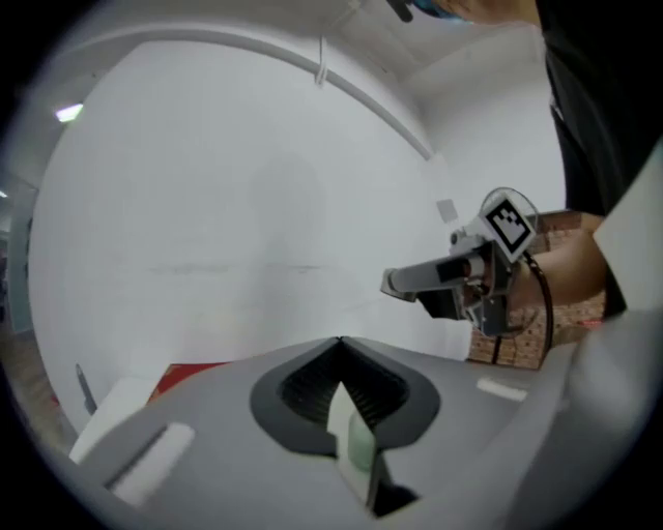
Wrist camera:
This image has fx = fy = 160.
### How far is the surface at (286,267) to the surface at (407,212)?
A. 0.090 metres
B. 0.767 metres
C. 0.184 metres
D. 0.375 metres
B

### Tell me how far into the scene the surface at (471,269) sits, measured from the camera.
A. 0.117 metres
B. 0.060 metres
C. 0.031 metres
A

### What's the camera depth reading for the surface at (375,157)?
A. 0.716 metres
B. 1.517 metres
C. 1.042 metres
A

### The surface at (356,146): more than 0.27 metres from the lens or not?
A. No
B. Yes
B

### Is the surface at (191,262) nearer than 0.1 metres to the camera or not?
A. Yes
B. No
B

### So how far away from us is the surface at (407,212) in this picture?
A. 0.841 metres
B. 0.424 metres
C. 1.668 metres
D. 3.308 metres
A

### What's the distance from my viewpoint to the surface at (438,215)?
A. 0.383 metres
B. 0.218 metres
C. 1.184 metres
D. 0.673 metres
C

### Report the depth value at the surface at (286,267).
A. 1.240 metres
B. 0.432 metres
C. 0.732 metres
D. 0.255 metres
B

